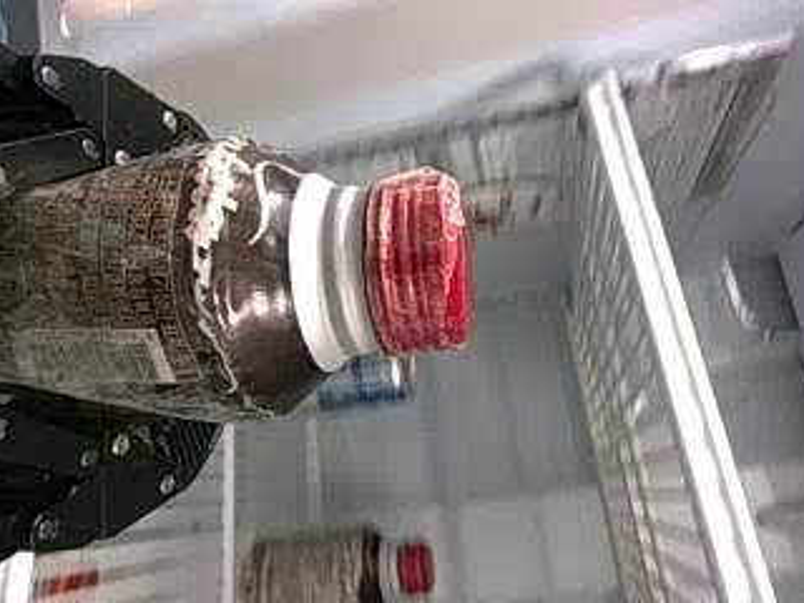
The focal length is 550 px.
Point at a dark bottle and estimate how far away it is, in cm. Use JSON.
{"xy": [182, 280], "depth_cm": 10.2}
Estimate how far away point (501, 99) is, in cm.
28.4
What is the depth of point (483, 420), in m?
0.547
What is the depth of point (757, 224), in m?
0.451
